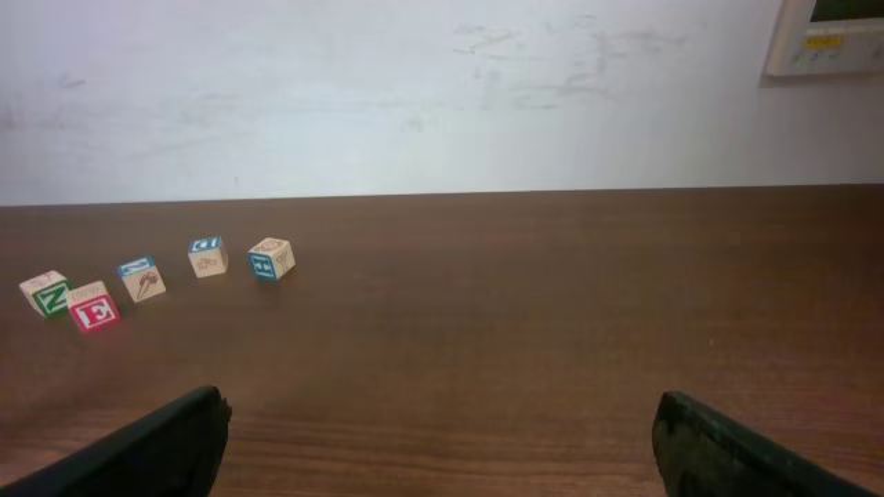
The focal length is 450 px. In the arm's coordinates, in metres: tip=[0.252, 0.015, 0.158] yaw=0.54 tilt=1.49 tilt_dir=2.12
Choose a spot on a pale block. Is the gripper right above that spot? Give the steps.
Pale block: pixel (140, 274)
Where the gripper would land: below the image
Gap right in the image ≈ -0.303 m
Gap up in the image ≈ 0.298 m
Image right, in the arm's axes = (cos(yaw), sin(yaw)) = (cos(0.54), sin(0.54)) = (0.858, 0.514)
Image up, in the arm's axes = (-sin(yaw), cos(yaw)) = (-0.514, 0.858)
Move = gap right × image right + gap up × image up = -0.303 × (0.858, 0.514) + 0.298 × (-0.514, 0.858) = (-0.413, 0.100) m
Target = tip + move = (0.252, 0.015) + (-0.413, 0.100) = (-0.161, 0.115) m
Distance to move = √((-0.413)² + 0.100²) = 0.425 m
Lined up (within 0.02 m)? 0.425 ≥ 0.02, so no
